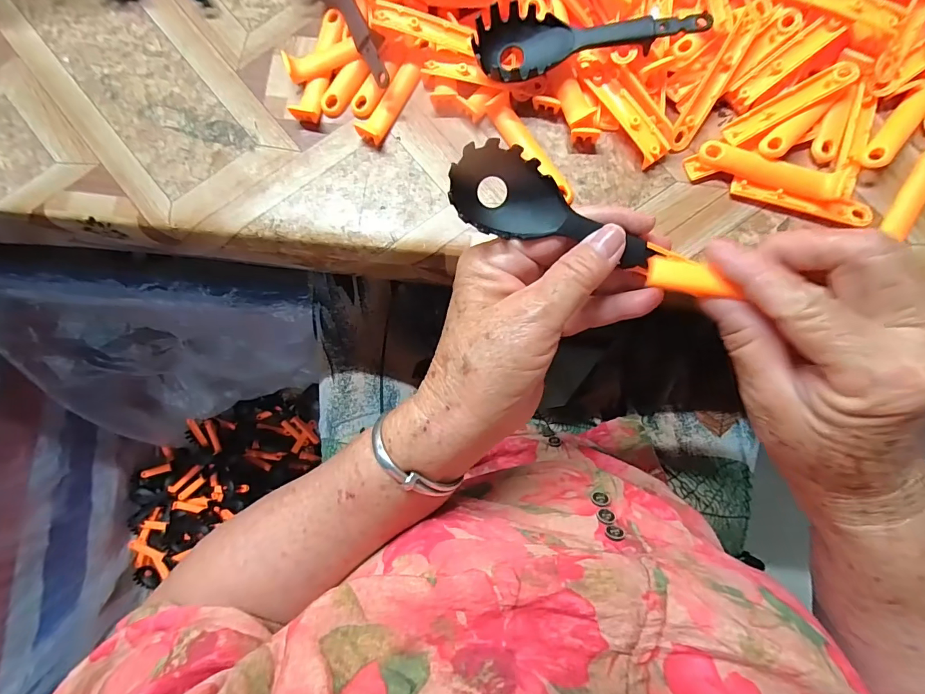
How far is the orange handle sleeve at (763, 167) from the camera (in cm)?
24.4
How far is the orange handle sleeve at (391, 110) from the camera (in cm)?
26.3
